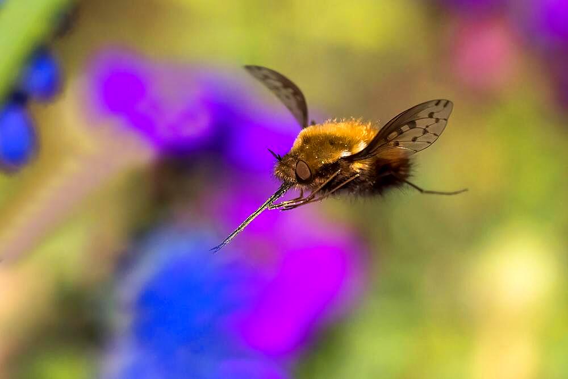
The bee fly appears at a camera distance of 0.06 m.
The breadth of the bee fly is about 0.01 m.
